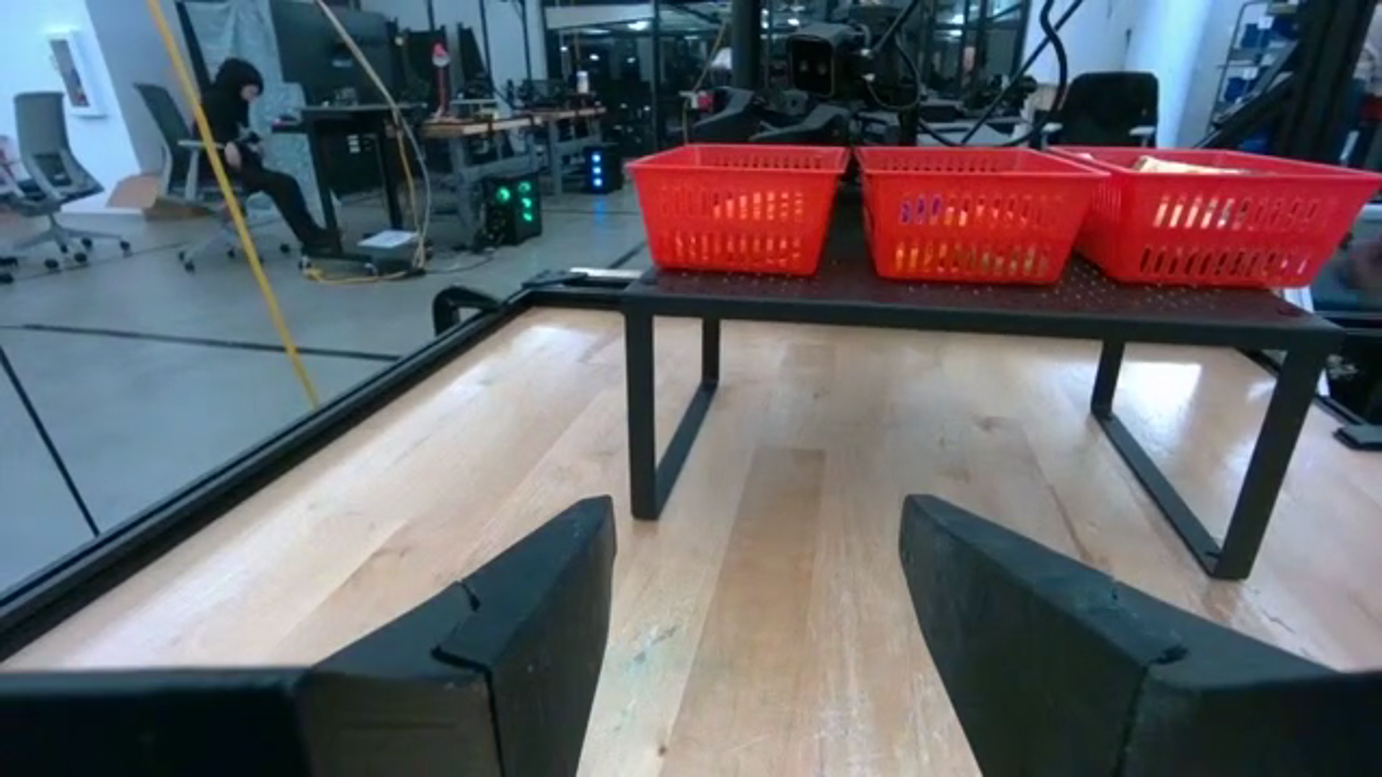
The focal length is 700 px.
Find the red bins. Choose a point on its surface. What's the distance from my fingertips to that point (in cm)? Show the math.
Where the fingertips would meet: at (761, 517), depth ≈ 11.0 cm
Red bins: at (977, 212), depth ≈ 34.2 cm
Forward = object depth - fingertip depth = 34.2 - 11.0 = 23.2 cm
Right of the fingertips ≈ 12.8 cm
Down from the fingertips ≈ -10.9 cm
Total distance = √(forward² + right² + down²) = √(23.2² + 12.8² + (-10.9)²) = 28.7 cm
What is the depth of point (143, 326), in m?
3.38
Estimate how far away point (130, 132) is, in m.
5.24
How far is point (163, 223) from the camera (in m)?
5.38
